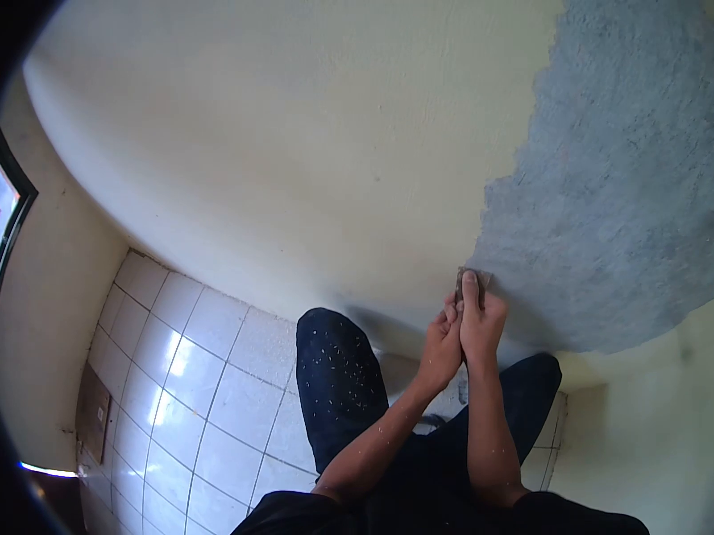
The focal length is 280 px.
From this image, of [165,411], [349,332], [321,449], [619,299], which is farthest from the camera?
[165,411]

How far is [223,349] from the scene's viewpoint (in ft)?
3.692

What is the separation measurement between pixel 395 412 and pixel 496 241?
10.83 inches

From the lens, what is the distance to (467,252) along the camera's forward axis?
1.100 feet

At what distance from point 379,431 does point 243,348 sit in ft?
3.156

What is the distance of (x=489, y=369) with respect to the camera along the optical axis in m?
0.333

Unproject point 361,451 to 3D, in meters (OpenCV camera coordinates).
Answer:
(-0.003, 0.273, 0.343)

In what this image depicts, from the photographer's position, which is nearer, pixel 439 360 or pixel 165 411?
pixel 439 360

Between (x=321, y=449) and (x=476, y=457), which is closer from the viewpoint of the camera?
(x=476, y=457)

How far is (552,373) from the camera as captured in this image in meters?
0.515

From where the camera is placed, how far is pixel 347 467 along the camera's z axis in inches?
13.00

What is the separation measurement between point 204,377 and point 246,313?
0.387 metres

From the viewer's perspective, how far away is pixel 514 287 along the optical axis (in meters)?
0.365

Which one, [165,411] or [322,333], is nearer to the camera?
[322,333]

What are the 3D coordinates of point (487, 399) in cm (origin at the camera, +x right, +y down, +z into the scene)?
(18.1, 19.1, 32.8)

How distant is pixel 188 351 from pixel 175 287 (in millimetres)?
380

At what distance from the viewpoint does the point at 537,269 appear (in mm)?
308

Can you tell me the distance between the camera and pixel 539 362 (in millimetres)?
566

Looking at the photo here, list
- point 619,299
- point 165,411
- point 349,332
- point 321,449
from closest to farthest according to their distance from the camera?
point 619,299, point 321,449, point 349,332, point 165,411

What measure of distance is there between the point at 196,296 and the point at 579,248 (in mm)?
1525

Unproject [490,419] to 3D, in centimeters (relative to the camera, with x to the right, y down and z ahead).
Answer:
(18.7, 22.6, 32.4)

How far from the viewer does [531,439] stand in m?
0.449

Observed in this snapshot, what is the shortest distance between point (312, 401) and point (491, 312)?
1.233ft
